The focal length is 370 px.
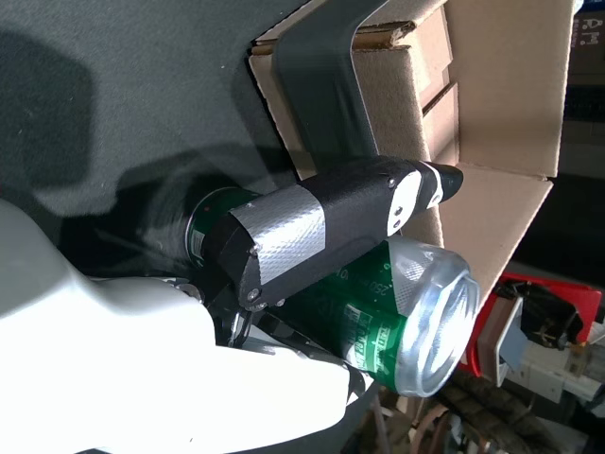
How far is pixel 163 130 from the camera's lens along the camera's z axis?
0.550ft

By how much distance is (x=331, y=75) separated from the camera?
155 millimetres

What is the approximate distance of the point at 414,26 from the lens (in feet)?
0.418

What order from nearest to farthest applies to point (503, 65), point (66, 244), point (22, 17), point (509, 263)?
point (22, 17), point (66, 244), point (503, 65), point (509, 263)

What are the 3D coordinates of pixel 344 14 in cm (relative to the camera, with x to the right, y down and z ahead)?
(1.7, -9.2, 15.8)

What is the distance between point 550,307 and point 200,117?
71.41 inches

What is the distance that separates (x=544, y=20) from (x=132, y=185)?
270 millimetres

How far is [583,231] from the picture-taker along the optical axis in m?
2.362

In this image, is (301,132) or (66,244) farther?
(301,132)

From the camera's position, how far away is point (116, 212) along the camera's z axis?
16.2cm

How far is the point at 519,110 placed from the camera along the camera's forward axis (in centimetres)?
29.4

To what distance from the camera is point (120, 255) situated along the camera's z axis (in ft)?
0.553

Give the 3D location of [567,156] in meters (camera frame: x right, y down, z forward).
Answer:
(1.510, -0.420, 2.123)

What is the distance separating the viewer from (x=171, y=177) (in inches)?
6.96

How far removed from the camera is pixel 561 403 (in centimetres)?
351.4

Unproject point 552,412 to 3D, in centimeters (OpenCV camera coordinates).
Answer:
(234.8, 174.4, 350.0)

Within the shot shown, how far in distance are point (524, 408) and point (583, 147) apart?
1.429 meters

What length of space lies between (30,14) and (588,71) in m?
2.224

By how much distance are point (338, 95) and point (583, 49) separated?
6.879 feet

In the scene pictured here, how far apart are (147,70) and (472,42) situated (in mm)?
241

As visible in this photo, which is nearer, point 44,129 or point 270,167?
point 44,129

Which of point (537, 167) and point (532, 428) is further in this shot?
point (532, 428)

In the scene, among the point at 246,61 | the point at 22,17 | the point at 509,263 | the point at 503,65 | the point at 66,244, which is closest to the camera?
the point at 22,17
